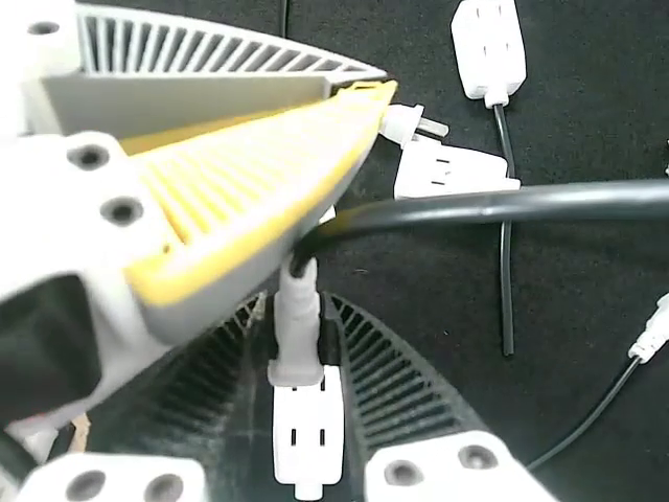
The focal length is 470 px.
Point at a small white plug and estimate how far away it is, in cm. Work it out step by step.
Pixel: (402, 119)
Opposite edges: (401, 146), (422, 113)
Size in pixels = √((422 - 401)² + (146 - 113)²) = 39 px
Physical size ≈ 1.9 cm
Distance = focal length × physical size / size in pixels = 470 × 1.9 / 39 = 22.9 cm
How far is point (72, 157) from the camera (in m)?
0.06
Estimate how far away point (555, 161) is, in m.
0.25
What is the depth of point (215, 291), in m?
0.07
